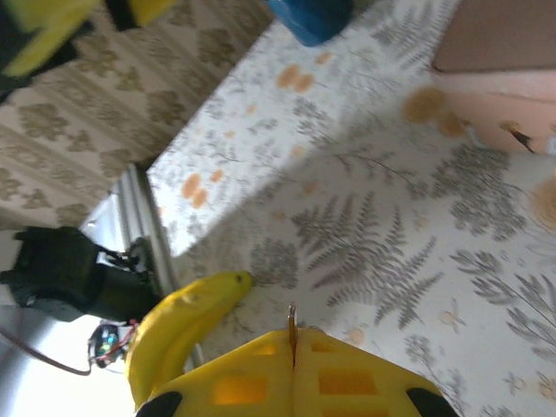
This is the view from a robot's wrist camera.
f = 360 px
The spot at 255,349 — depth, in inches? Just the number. 3.1
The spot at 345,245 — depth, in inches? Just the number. 12.3
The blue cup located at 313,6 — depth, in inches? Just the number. 16.4
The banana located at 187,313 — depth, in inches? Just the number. 12.9
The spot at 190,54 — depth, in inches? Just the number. 25.1
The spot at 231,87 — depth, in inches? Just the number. 22.7
